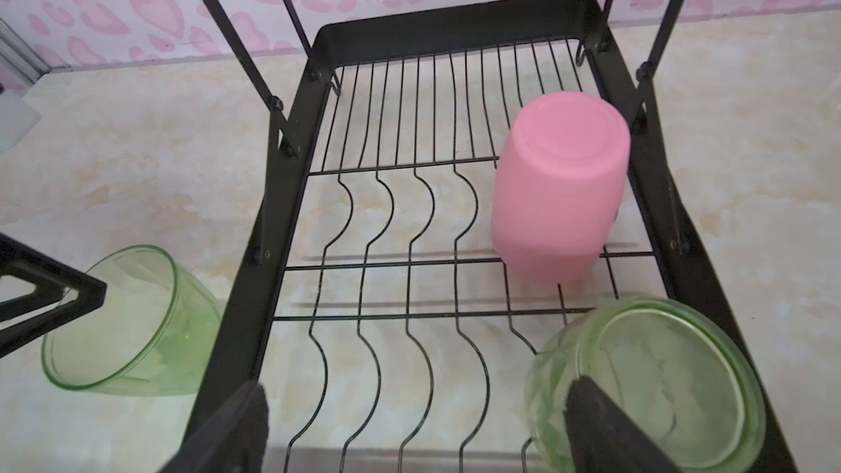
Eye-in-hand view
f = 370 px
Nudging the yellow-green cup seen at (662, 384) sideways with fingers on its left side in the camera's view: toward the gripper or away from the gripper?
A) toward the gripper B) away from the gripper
B)
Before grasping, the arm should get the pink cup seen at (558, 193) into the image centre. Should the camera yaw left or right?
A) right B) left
A)
